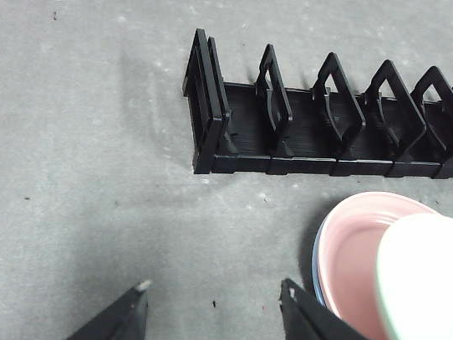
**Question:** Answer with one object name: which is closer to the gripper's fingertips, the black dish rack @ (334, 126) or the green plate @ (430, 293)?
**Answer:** green plate

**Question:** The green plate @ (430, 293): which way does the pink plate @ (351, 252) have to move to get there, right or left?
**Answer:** right

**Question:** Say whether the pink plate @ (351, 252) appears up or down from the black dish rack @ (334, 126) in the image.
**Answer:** down

